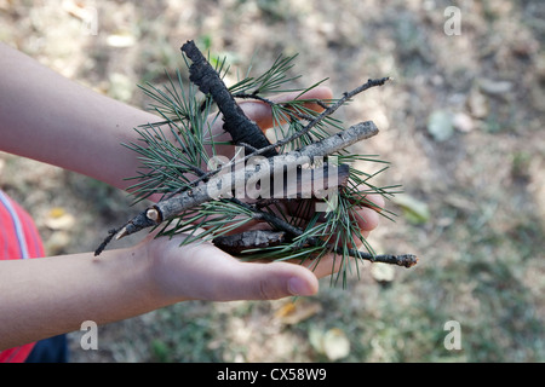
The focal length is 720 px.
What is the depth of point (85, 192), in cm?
72.7
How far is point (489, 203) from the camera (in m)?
0.75
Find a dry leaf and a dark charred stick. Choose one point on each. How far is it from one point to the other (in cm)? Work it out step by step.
Dry leaf: at (297, 312), depth ≈ 67.1 cm
Dark charred stick: at (224, 102), depth ≈ 46.9 cm
Gap in the image plane ≈ 17.9 cm
Depth gap = 67.1 − 46.9 = 20.2 cm
Straight-line distance = √(gap in the image plane² + depth gap²) = √(17.9² + 20.2²) = 27.0 cm
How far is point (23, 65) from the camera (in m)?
0.49
